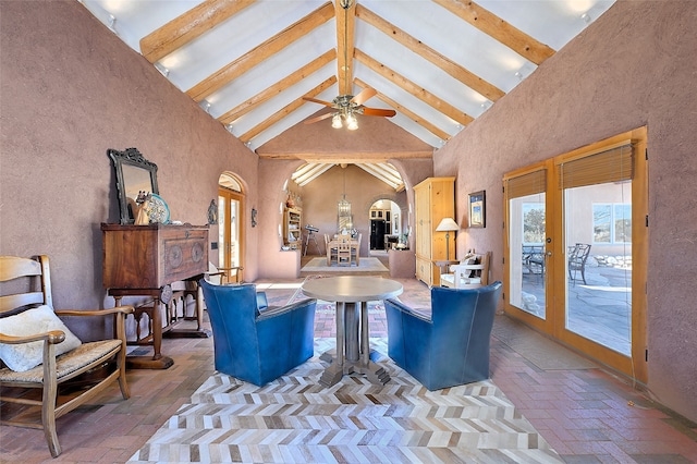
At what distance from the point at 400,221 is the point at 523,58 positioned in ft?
36.0

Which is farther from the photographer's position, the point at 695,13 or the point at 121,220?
the point at 121,220

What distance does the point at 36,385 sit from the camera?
1.63m

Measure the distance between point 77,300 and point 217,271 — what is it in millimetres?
1643

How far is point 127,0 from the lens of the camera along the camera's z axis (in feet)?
8.37

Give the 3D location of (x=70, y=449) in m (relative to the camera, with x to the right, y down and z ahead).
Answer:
(-1.50, 1.17, 1.66)

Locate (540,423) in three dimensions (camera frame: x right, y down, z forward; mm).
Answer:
(1180, 1173, 1893)

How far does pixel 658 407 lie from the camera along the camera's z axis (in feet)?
6.64

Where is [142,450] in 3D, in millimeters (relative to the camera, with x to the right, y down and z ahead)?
(-1110, 1175, 1659)

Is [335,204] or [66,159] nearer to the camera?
[66,159]

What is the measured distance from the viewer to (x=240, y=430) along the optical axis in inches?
72.4

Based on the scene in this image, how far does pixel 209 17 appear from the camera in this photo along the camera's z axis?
303 centimetres

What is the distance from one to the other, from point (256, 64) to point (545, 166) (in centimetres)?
370

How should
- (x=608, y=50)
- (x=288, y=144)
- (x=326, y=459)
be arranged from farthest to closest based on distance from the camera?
(x=288, y=144)
(x=608, y=50)
(x=326, y=459)

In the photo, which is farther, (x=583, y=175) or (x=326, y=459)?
(x=583, y=175)

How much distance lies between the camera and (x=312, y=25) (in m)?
3.82

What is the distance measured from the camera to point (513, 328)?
363cm

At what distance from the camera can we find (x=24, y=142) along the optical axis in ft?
6.54

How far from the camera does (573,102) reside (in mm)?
2832

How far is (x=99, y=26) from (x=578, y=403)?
4681 millimetres

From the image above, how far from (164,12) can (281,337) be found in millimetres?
3083

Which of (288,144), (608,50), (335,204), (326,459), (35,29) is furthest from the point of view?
(335,204)

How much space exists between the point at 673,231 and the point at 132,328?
4.53m
